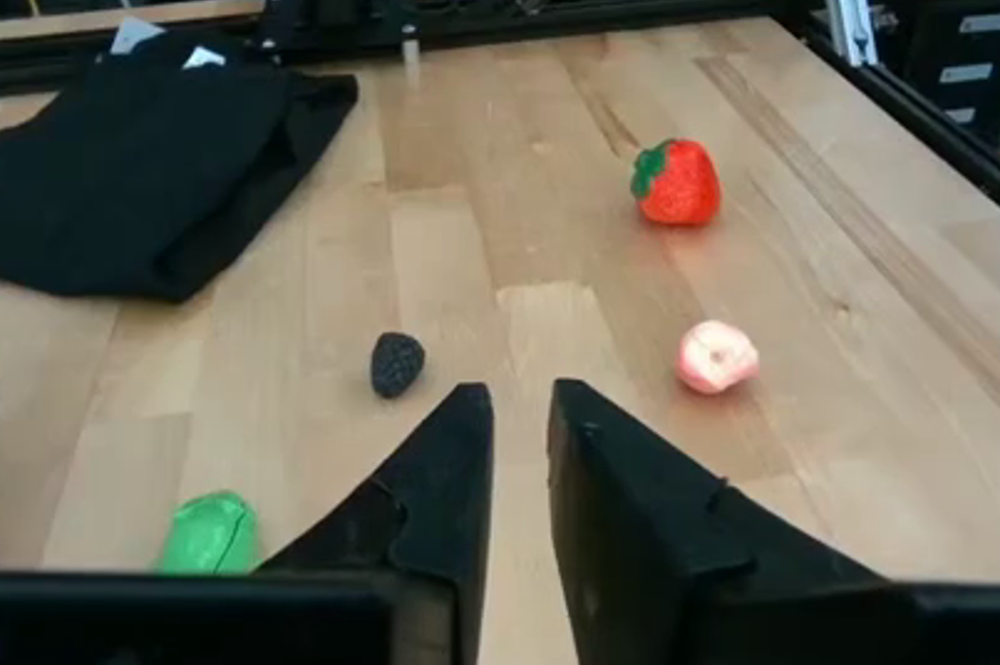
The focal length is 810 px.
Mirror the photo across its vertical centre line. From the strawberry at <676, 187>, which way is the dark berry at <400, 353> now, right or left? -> Right
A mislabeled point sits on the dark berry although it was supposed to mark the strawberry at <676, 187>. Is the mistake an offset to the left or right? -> Left
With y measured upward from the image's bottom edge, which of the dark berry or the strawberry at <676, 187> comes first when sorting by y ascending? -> The dark berry
